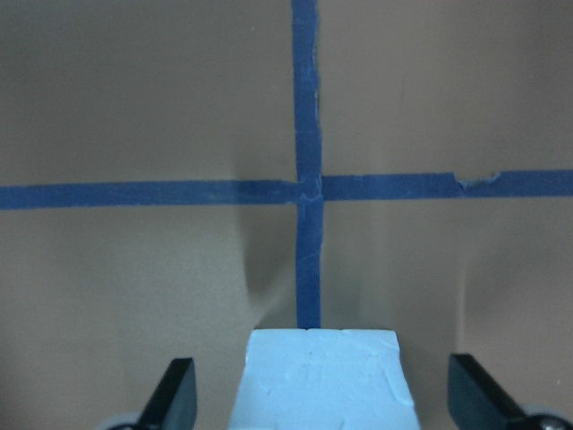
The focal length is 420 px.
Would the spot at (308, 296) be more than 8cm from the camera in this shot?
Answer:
Yes.
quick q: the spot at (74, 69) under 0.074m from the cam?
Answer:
No.
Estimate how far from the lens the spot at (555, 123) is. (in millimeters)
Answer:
Roughly 148mm.
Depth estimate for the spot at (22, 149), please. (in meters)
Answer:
Roughly 0.171m.
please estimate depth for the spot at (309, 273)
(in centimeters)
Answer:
Roughly 17.2cm.
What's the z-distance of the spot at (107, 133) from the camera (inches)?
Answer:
Roughly 6.5in.
